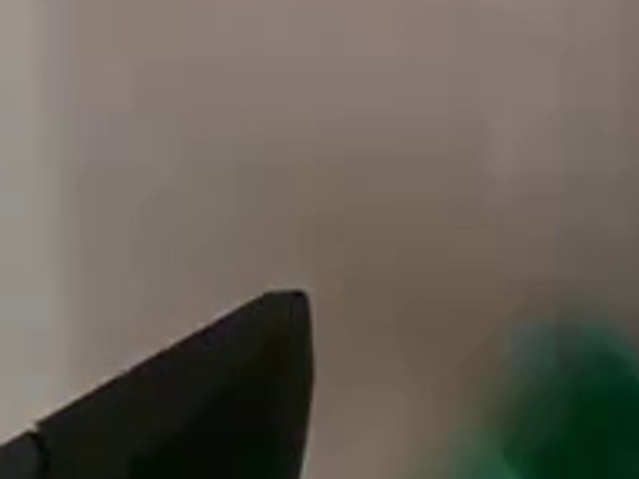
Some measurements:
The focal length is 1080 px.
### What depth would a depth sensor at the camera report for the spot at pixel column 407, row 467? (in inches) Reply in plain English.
Seen from the camera, the spot at pixel column 407, row 467 lies at a depth of 3.9 inches.

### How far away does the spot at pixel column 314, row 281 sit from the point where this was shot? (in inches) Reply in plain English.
From where the picture was taken, the spot at pixel column 314, row 281 is about 3.9 inches away.

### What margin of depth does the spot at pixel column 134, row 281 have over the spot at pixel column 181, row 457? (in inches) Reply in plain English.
Depth-wise, the spot at pixel column 134, row 281 exceeds the spot at pixel column 181, row 457 by 0.9 inches.

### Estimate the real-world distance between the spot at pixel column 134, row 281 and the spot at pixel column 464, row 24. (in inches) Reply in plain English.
The spot at pixel column 464, row 24 lies at a distance from the spot at pixel column 134, row 281 of about 1.5 inches.

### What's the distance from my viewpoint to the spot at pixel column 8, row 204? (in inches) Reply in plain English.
Relative to the camera, the spot at pixel column 8, row 204 sits at a depth of 4.2 inches.

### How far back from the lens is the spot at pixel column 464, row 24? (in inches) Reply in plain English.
The range from the camera to the spot at pixel column 464, row 24 is 3.6 inches.

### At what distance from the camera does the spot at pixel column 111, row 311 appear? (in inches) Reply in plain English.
The spot at pixel column 111, row 311 sits 4.1 inches from the camera.

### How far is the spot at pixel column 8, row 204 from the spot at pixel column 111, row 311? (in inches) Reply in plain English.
In the real scene, the spot at pixel column 8, row 204 and the spot at pixel column 111, row 311 are separated by 0.5 inches, point to point.

